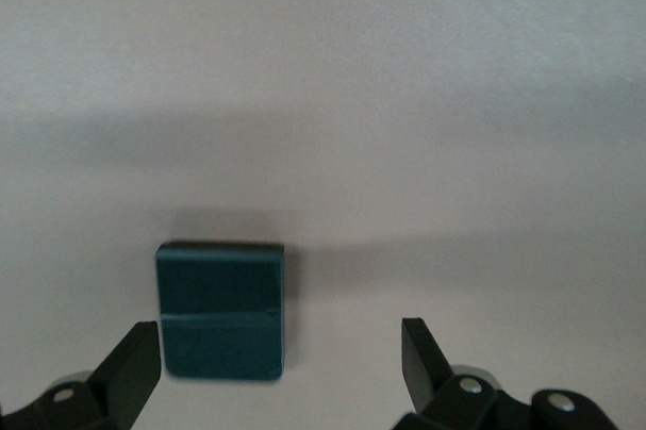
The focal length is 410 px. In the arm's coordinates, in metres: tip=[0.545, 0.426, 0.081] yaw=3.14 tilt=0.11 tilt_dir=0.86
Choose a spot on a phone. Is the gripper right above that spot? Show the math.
Phone: pixel (221, 310)
Spot straight below the gripper: (297, 253)
Error right in the picture ≈ -0.041 m
Error up in the picture ≈ -0.025 m
Picture right, in the arm's axes = (cos(yaw), sin(yaw)) = (cos(3.14), sin(3.14)) = (-1.000, 0.002)
Picture up, in the arm's axes = (-sin(yaw), cos(yaw)) = (-0.002, -1.000)
Move = error right × picture right + error up × picture up = -0.041 × (-1.000, 0.002) + (-0.025) × (-0.002, -1.000) = (0.041, 0.025) m
Goal = tip + move = (0.545, 0.426) + (0.041, 0.025) = (0.586, 0.451) m
Length of the move = √(0.041² + 0.025²) = 0.048 m
Lined up (within 0.02 m)? 0.048 ≥ 0.02, so no
